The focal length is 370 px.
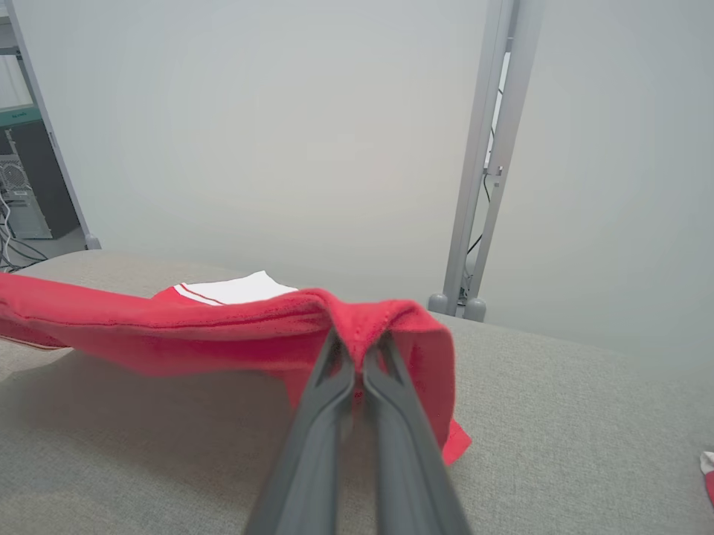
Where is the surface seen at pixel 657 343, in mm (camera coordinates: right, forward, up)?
(543, 645, -138)

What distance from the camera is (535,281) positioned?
0.681 metres

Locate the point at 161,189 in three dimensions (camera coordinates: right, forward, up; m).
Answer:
(-0.455, 0.861, 0.179)

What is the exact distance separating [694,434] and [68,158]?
124.7 cm

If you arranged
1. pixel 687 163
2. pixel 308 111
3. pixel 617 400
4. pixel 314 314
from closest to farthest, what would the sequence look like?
pixel 314 314 → pixel 617 400 → pixel 687 163 → pixel 308 111

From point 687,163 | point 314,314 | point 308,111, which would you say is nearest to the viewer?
point 314,314

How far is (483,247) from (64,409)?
0.647 m

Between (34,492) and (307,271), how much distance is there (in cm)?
62.0

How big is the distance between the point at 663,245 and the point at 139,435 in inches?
29.48

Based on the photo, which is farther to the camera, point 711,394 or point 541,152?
point 541,152

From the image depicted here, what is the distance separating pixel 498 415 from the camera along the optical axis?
1.022 ft

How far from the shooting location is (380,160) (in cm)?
68.1

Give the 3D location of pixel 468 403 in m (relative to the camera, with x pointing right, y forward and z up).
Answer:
(0.101, 0.322, -0.123)

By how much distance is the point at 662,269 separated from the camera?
595 mm

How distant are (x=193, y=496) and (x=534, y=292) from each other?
0.646 meters

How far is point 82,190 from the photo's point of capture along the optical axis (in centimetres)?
94.1

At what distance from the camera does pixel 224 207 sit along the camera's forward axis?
32.59 inches

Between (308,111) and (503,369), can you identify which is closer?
(503,369)

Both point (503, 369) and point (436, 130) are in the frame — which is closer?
point (503, 369)

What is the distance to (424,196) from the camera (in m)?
0.684

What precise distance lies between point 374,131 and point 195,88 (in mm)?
365

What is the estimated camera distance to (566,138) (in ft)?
1.886

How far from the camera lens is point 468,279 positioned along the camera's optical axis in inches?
29.04
